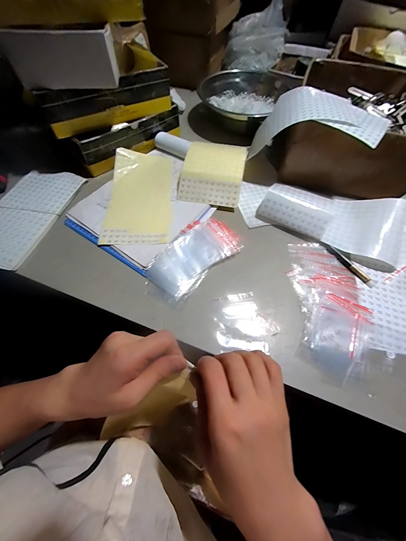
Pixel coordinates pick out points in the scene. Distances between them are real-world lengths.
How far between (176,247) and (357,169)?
1.278 feet

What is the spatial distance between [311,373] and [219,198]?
338mm

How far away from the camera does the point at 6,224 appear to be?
0.390 meters

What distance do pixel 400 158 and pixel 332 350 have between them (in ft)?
1.222

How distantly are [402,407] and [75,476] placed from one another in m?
0.424

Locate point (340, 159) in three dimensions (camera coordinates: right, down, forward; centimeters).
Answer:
(26.6, -21.5, 41.8)

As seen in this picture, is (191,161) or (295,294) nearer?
(295,294)

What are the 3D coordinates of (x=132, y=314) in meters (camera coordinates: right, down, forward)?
(-0.110, 0.069, 0.336)

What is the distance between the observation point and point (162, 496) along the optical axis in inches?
10.19

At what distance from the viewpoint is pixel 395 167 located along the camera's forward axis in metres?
0.408

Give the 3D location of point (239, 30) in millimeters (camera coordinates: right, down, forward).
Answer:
(108, -709, 641)

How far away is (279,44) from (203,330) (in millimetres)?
859

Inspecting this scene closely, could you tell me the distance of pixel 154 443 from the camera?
1.204 ft

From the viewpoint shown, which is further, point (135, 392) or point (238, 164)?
point (238, 164)

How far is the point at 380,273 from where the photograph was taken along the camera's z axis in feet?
1.231

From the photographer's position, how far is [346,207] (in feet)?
1.397

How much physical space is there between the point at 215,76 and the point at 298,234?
1.667ft

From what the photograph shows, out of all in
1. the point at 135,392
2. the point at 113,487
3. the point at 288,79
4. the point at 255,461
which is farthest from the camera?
the point at 288,79

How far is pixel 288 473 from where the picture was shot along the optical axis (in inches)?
6.78

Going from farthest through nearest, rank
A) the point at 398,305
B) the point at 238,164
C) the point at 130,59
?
the point at 130,59 > the point at 238,164 > the point at 398,305

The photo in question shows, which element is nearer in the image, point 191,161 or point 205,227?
point 205,227

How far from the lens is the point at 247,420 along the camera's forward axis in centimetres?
17.6

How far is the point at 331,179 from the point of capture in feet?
1.494
